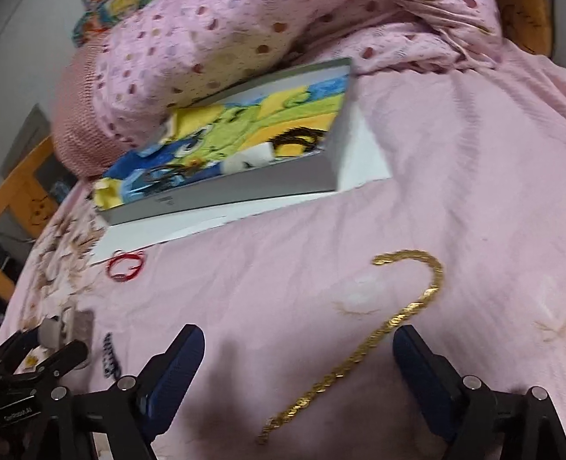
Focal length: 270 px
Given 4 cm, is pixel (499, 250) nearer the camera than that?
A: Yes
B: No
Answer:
B
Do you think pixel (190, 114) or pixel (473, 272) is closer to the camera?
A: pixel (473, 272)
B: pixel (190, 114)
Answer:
A
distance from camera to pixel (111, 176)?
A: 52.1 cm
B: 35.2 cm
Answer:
B
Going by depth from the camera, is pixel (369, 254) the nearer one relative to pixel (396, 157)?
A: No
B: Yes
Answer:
B
